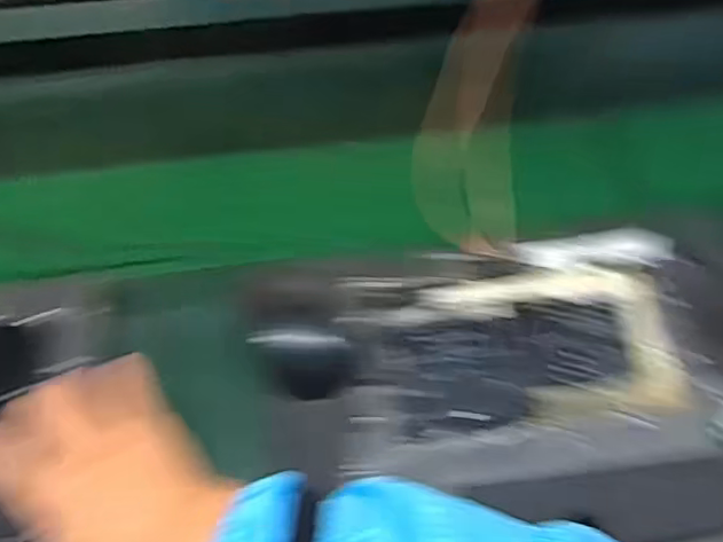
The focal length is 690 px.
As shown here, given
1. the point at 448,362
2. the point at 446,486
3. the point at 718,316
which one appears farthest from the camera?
the point at 718,316

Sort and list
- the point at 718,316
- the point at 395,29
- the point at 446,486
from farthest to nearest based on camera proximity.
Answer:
the point at 395,29
the point at 718,316
the point at 446,486

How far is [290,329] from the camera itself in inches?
19.70

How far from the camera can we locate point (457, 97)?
1.806 ft

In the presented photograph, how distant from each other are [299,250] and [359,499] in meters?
0.49

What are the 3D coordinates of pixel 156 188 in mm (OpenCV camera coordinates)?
(-228, -88, 784)

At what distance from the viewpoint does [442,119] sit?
55.7 cm

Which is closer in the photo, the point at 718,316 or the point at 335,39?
the point at 718,316

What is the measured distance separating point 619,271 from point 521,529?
0.953ft

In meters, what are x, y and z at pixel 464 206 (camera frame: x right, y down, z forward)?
(0.084, -0.050, 0.576)

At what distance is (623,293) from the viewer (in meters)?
0.55

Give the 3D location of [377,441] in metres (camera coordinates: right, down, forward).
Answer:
(0.011, 0.119, 0.471)

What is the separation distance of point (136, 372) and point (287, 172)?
0.42m

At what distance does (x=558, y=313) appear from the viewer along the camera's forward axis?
1.785 ft

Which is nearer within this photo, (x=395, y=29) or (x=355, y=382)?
(x=355, y=382)

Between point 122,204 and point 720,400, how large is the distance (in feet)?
1.99

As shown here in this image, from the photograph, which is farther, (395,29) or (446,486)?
(395,29)

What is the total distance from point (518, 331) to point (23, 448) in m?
0.35

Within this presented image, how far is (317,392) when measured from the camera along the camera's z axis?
0.48 m

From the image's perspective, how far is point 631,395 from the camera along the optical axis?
1.600 ft

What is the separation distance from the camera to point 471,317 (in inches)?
20.96

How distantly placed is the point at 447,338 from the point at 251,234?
1.188 feet

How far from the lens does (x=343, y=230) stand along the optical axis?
821 mm
